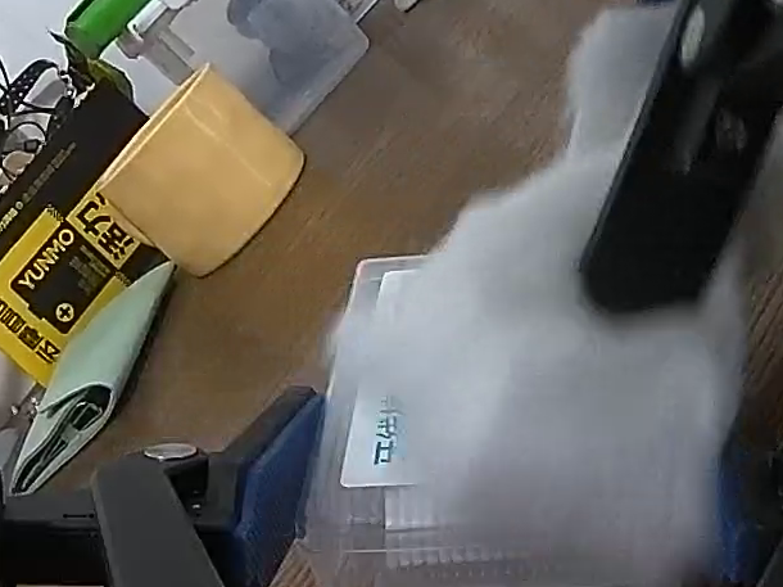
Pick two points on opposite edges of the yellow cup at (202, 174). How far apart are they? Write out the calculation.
Real size ≈ 9.1 cm
Edges: (146, 236), (259, 113)
Apparent size = √((259 - 146)² + (236 - 113)²) = 167 px
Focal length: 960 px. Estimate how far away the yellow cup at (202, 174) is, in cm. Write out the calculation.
Distance from the camera = focal length × real size / apparent size = 960 × 9.1 / 167 = 52.3 cm
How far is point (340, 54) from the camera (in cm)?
62.1
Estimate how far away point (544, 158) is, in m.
0.308
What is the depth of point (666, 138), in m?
0.116
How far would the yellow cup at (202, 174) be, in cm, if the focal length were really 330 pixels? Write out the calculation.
Distance from the camera = focal length × real size / apparent size = 330 × 9.1 / 167 = 18.0 cm
